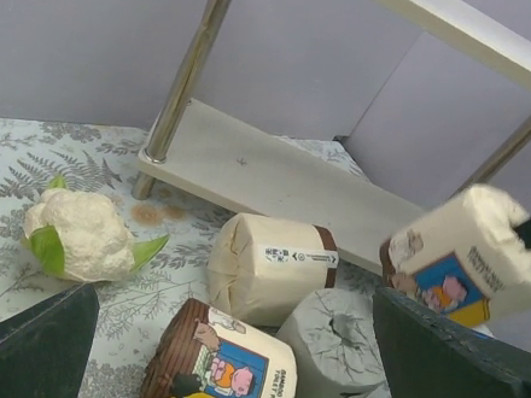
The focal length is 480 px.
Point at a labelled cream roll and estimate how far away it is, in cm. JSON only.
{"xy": [267, 263], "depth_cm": 48.2}
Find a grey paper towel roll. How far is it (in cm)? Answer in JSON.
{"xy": [328, 335], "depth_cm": 43.4}
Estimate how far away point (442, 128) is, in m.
0.857
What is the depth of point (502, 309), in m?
0.399
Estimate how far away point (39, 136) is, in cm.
61.5
